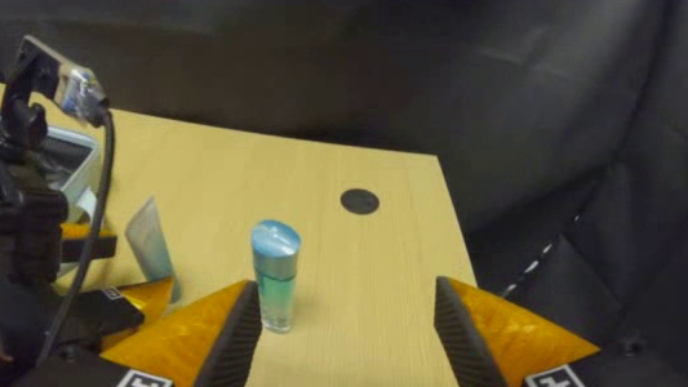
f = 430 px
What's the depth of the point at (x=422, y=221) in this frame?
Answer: Looks like 61.5 centimeters.
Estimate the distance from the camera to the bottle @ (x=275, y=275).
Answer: Close to 32.1 centimeters.
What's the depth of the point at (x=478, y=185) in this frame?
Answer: Somewhere near 83.6 centimeters.
